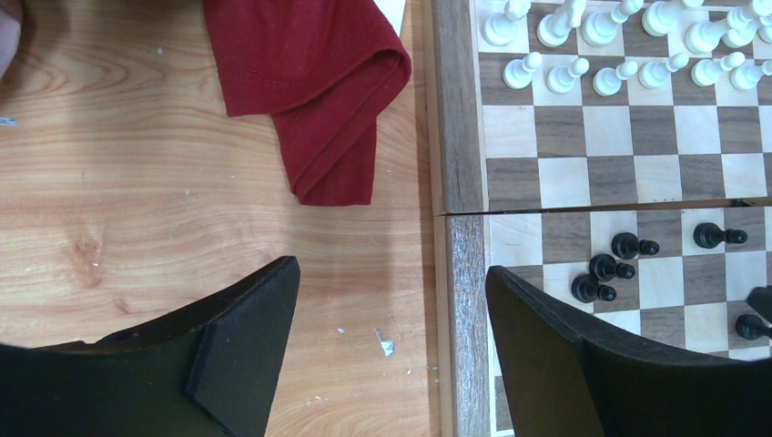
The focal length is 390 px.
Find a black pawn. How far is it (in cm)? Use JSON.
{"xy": [708, 234], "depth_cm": 23.2}
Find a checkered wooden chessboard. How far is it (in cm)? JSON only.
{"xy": [668, 143], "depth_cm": 23.3}
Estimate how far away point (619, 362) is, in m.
0.062
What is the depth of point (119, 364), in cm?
5.4
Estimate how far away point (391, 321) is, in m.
0.231
